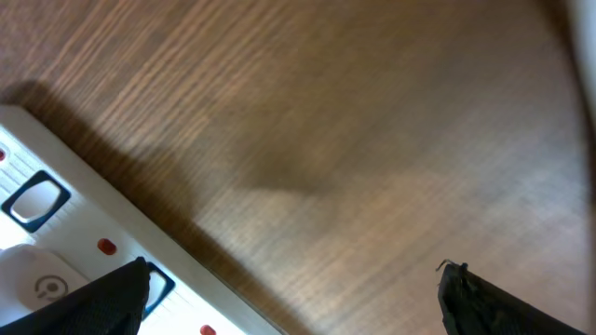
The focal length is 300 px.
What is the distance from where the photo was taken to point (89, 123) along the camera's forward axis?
0.430 feet

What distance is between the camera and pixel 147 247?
12.3 cm

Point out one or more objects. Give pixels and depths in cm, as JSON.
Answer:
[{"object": "socket", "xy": [37, 201], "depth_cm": 11.5}]

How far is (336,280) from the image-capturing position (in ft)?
0.46

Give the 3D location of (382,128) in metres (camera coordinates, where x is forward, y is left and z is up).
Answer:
(0.125, -0.036, 0.016)

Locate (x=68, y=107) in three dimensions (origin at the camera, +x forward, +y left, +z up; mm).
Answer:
(130, 98, 26)

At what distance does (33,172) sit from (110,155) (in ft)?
0.09

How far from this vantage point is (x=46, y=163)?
0.12 meters

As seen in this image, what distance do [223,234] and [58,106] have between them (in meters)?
0.09

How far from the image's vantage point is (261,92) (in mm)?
125

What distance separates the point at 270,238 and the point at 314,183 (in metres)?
0.03

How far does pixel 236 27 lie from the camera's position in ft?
0.39

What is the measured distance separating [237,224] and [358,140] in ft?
0.21

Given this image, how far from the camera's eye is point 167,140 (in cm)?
13.1

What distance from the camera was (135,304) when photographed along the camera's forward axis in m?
0.09
